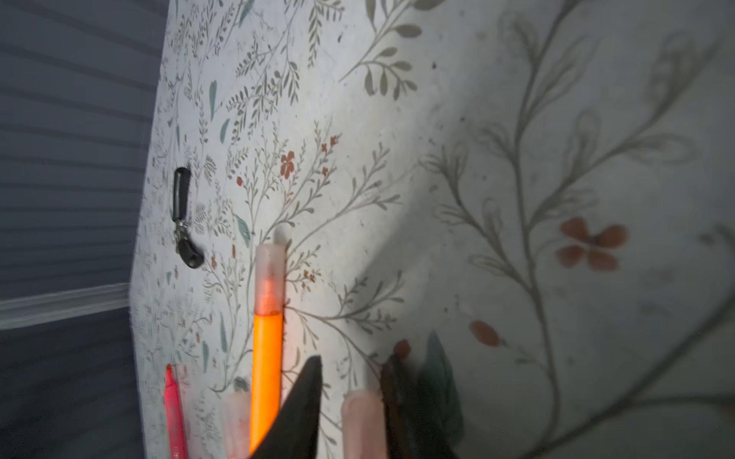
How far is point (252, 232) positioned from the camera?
6.87 inches

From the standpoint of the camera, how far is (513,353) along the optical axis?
0.223ft

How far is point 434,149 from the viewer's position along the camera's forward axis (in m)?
0.082

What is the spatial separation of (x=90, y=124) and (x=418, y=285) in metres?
0.574

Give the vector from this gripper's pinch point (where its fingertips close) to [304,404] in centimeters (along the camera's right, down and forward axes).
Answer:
(-1.2, -0.5, -2.5)

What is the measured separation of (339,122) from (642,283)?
10.3 centimetres

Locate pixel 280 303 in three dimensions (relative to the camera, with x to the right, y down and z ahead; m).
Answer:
(-0.041, 0.041, 0.144)

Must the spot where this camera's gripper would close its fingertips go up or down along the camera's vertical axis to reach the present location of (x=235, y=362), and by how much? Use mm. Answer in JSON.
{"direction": "down", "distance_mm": 51}

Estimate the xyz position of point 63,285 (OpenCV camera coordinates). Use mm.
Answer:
(-723, 144, 639)

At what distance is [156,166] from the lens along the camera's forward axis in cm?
39.3

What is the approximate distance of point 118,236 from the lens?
0.602m

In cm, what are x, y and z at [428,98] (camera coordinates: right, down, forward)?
(2.4, -3.8, 8.3)

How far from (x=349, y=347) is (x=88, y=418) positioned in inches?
32.70

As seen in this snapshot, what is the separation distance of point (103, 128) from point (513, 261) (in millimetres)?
597

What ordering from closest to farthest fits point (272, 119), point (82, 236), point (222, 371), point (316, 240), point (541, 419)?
point (541, 419), point (316, 240), point (272, 119), point (222, 371), point (82, 236)

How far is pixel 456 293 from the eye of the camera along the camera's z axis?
0.256 ft

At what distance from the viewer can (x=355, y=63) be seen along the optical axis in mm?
104

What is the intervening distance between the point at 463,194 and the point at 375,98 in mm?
49

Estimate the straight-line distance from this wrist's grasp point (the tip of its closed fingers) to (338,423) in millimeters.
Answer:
43

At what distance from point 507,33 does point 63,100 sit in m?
0.567

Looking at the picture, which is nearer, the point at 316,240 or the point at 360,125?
the point at 360,125

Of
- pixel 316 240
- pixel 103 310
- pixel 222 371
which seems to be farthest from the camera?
pixel 103 310

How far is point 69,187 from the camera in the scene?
18.43 inches

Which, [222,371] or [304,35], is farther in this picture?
[222,371]

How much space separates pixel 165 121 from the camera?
1.127 feet

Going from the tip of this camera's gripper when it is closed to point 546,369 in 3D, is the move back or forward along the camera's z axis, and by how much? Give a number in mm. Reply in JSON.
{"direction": "back", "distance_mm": 31}
